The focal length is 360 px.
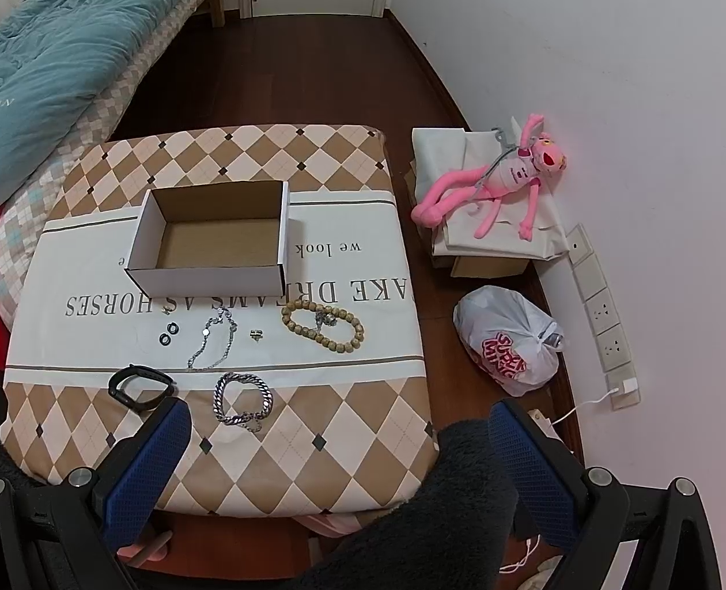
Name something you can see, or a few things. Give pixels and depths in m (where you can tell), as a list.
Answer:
- silver chain bracelet [242,400]
- wooden bead bracelet [323,326]
- empty open cardboard box [211,247]: 0.425 m
- plastic bag [510,345]: 0.728 m
- black wristband [142,388]: 0.336 m
- thin silver necklace [215,339]

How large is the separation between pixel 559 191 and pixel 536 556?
1.008 m

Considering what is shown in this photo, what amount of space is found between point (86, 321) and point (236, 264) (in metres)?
0.220

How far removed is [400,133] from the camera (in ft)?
4.155

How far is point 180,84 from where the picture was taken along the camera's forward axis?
128.2cm

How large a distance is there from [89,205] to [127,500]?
566mm

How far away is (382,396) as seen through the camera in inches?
14.84

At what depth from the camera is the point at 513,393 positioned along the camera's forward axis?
83.3 centimetres

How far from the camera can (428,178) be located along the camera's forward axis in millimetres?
894

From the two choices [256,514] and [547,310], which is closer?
[256,514]

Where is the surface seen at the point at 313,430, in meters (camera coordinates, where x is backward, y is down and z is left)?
(-0.350, 0.141, 0.051)

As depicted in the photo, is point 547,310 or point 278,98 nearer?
point 547,310

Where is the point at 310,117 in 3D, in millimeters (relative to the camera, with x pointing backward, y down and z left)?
(-1246, -690, 196)

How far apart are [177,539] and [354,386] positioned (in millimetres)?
651

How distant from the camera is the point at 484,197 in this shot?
879 mm

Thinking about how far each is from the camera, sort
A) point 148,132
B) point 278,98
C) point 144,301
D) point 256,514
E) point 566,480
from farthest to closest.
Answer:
point 278,98 → point 148,132 → point 144,301 → point 256,514 → point 566,480

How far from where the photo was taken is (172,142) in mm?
504

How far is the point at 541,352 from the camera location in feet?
2.379
